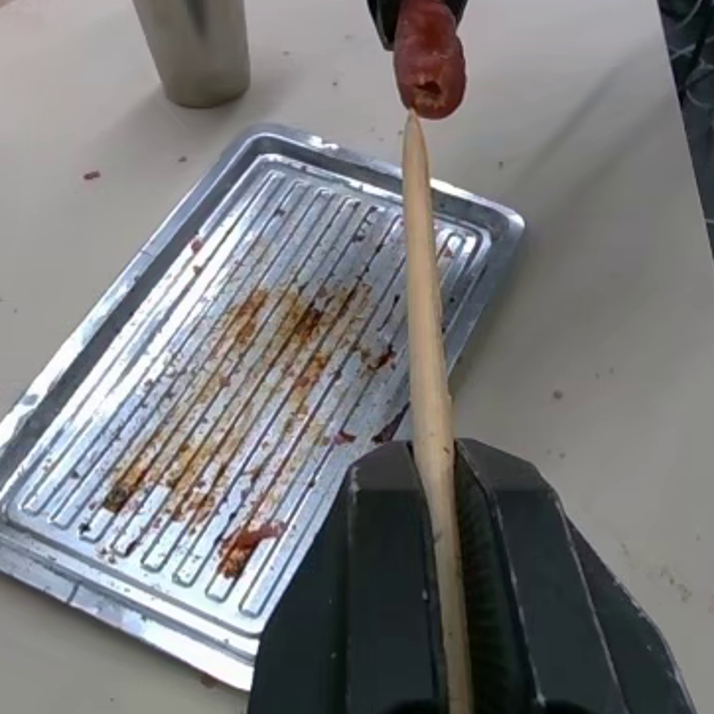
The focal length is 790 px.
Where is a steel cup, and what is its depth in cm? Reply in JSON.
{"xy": [182, 16], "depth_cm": 34.6}
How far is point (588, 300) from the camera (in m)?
0.290
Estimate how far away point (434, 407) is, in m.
0.103
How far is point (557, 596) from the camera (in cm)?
6.6
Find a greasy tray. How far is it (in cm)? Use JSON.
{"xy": [142, 476], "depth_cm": 26.0}
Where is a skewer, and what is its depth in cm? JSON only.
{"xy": [425, 294], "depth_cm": 12.9}
